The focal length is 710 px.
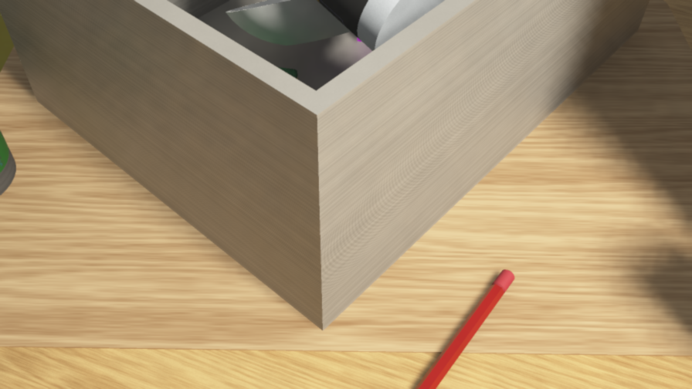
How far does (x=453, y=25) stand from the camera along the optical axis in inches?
13.41

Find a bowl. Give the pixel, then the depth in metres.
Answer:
(287, 21), 0.480 metres

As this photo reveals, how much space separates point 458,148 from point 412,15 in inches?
3.30

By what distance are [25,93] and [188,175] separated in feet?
0.704

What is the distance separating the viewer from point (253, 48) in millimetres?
588

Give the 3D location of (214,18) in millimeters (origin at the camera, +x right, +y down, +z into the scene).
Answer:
(-114, -153, 616)

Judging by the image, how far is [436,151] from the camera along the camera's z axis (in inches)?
16.04

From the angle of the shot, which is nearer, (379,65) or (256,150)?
(379,65)

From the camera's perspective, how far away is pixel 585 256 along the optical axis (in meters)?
0.454

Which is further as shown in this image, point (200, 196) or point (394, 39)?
point (200, 196)

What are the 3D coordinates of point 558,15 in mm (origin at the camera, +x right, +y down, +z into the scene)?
(132, -112, 443)

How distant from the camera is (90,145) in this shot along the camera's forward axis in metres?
0.516

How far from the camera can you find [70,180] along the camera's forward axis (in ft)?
1.617

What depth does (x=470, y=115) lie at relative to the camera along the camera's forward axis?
0.418 m

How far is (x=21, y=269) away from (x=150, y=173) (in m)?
0.098

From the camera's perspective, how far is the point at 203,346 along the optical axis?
40.9 centimetres

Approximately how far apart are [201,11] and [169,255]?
256mm

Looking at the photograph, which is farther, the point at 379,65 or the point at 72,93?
the point at 72,93
